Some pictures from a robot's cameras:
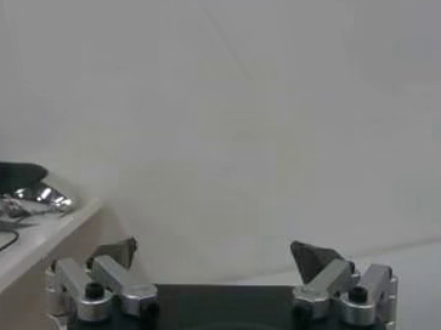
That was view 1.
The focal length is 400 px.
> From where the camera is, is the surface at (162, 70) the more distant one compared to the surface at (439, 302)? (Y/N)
Y.
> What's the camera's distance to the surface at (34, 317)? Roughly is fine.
0.80 m.
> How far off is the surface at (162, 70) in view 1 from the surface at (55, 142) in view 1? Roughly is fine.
0.24 m.
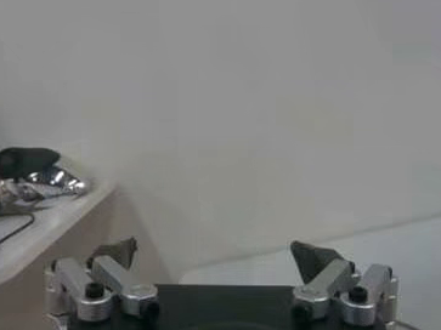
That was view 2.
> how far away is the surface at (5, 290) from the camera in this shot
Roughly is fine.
0.84 m.
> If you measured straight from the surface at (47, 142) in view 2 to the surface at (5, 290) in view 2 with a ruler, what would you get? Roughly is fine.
0.35 m.
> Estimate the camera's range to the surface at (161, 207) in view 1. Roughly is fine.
0.73 m.
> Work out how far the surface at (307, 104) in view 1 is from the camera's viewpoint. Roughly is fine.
0.67 m.
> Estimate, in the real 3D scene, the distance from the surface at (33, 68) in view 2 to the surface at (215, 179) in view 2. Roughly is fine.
0.39 m.
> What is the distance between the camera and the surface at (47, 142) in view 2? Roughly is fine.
0.74 m.
